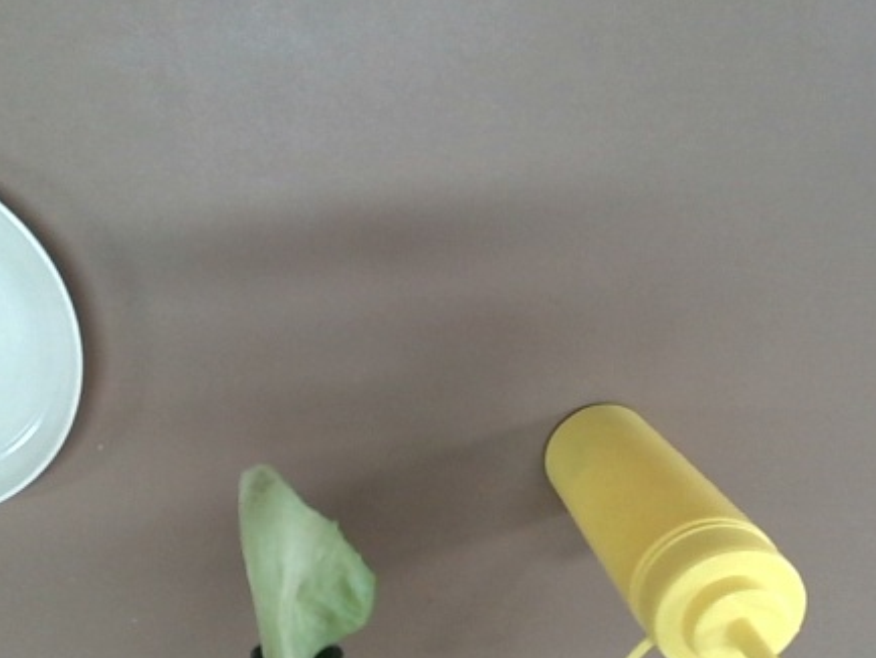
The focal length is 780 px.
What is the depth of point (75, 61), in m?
0.375
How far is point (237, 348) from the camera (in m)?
0.429
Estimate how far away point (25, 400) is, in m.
0.425
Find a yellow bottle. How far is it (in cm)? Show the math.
Position in the image: (671, 550)
Edge pixels: (626, 602), (727, 500)
Span in pixels = sqrt((727 - 626)^2 + (602 - 500)^2) = 144 px
Real span: about 6.2 cm
Distance from the camera = focal length * real span / span in pixels = 780 * 6.2 / 144 = 33.6 cm
